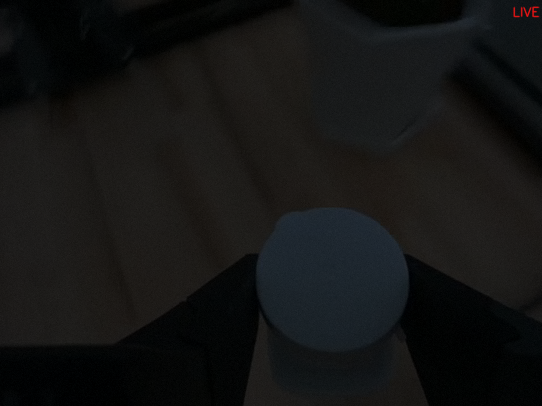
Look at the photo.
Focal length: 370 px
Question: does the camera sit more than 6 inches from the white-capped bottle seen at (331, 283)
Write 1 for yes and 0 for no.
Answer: 0

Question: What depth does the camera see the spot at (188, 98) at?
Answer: 16.7 inches.

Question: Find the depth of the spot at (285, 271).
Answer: 3.7 inches.

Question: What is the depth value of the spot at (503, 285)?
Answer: 11.3 inches.

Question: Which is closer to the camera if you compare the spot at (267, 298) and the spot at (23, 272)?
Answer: The spot at (267, 298).

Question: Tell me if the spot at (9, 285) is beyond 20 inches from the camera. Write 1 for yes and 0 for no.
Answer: 0

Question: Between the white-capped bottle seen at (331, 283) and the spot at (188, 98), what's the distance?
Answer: 14.9 inches.

